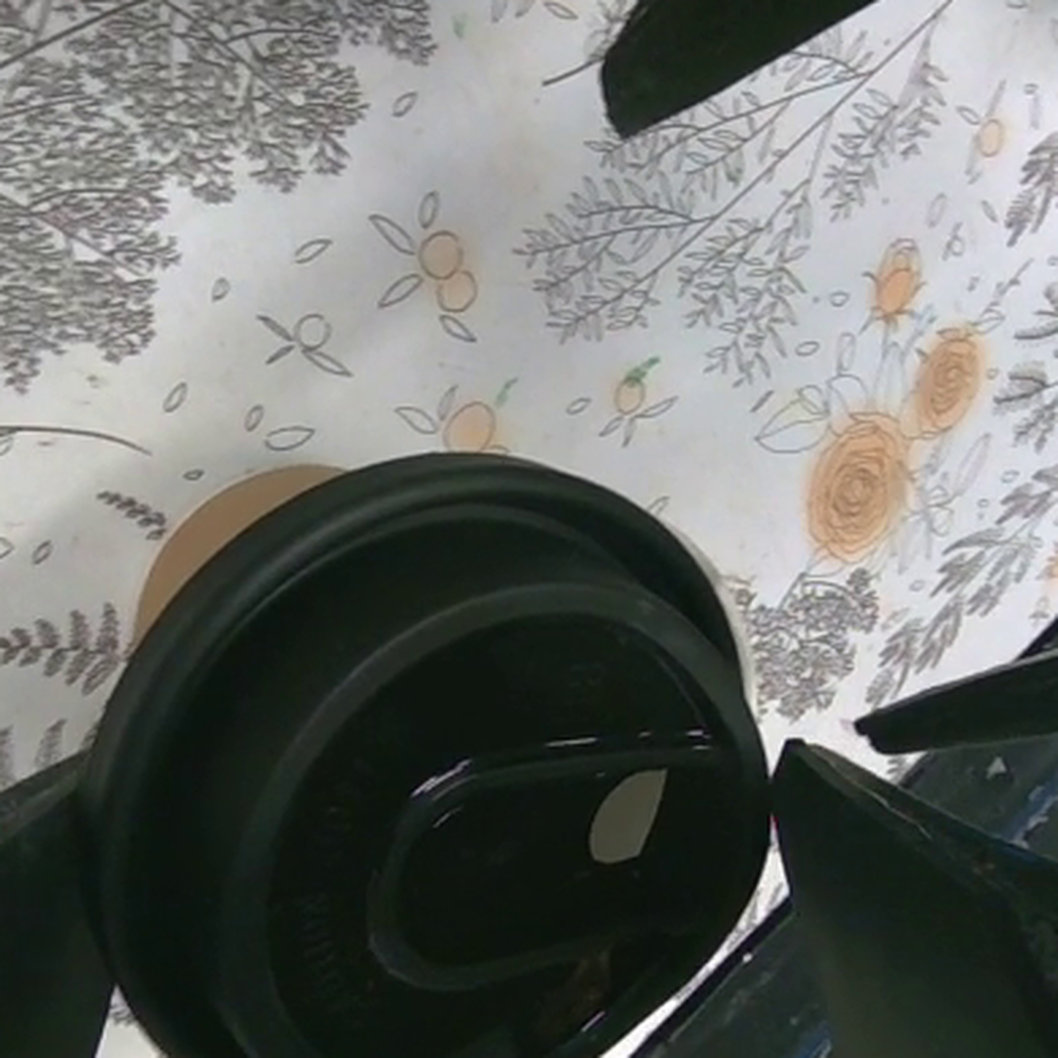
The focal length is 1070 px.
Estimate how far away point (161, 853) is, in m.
0.112
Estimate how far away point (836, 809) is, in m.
0.127
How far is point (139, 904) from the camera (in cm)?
11.3
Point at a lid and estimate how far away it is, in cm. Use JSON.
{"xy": [427, 801], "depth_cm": 11.2}
